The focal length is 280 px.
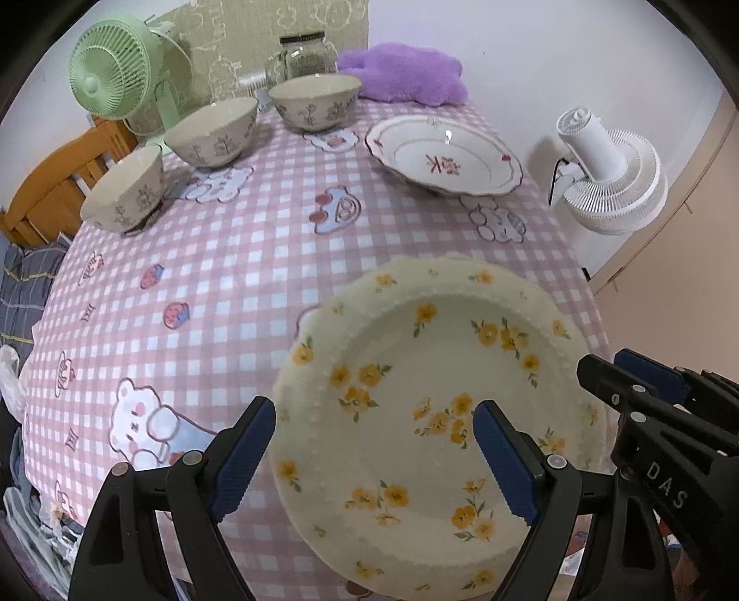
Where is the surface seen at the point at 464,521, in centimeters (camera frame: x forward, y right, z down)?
(13.0, 5.4, 11.5)

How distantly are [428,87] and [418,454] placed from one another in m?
0.510

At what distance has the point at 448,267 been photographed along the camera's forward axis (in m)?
0.175

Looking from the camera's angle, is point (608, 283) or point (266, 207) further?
point (608, 283)

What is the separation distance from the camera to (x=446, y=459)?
0.153m

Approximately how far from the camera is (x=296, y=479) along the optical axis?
123 millimetres

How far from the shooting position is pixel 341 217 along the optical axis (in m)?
0.248

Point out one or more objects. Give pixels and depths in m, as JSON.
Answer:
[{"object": "yellow-flowered plate", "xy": [429, 416], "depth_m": 0.163}, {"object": "red-trimmed plate", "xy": [443, 157], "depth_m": 0.292}]

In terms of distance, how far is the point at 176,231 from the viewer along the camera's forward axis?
0.243 metres

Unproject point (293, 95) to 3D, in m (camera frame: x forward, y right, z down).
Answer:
(0.294, -0.112, -0.323)

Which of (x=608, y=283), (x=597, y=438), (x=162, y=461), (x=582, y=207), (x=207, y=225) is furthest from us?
(x=608, y=283)

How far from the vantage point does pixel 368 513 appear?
0.414 ft

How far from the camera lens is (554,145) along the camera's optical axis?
51.7 cm

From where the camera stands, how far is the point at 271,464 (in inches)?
4.93

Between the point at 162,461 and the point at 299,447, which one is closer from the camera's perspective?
the point at 299,447

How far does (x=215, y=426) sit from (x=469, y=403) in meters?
0.173

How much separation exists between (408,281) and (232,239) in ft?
0.577

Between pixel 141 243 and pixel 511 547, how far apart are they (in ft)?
1.404
